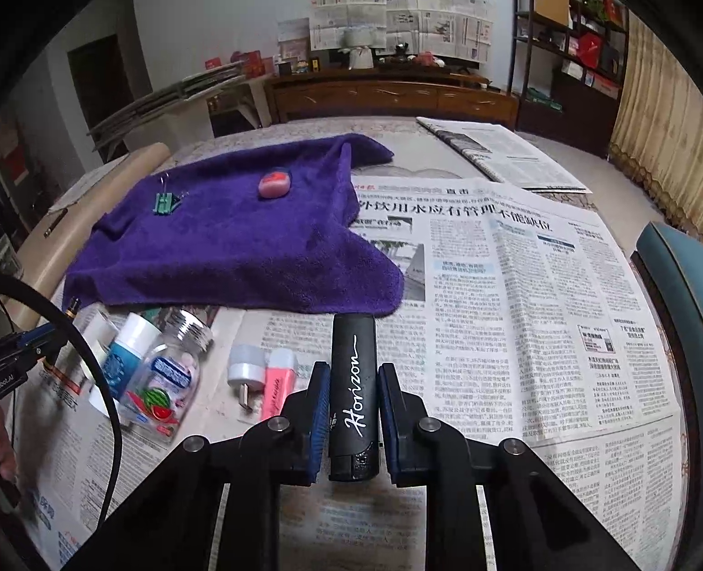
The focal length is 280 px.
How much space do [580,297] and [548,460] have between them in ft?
0.459

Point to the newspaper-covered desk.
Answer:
(506,308)

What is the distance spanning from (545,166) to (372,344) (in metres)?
0.417

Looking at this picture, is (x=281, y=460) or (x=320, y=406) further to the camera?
(x=320, y=406)

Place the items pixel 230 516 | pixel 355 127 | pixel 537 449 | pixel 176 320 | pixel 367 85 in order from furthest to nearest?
1. pixel 367 85
2. pixel 355 127
3. pixel 176 320
4. pixel 537 449
5. pixel 230 516

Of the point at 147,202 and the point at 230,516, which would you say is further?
the point at 147,202

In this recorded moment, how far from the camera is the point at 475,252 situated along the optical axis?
0.702 feet

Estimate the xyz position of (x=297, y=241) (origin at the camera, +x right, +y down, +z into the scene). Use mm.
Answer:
(-45, -37, 228)

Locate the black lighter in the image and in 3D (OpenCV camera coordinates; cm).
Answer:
(354, 390), at (0.1, 4.4, 11.1)

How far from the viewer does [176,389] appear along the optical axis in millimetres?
136

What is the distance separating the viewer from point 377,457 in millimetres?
99

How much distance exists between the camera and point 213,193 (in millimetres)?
309

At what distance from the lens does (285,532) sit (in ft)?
0.321

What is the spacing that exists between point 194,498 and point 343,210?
208 millimetres

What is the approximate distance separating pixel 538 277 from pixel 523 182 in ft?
0.555

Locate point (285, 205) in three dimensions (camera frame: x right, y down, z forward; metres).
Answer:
(-0.065, -0.080, 0.267)

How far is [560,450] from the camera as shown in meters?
0.105

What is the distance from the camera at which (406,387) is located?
0.489 feet

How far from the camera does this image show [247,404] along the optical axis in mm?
136
